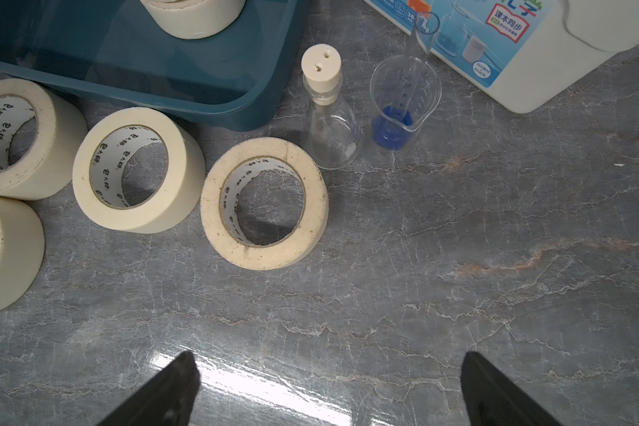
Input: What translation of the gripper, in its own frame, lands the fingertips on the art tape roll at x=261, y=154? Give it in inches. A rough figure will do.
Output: Left: 3in, then up: 1in, then forward: 7in.
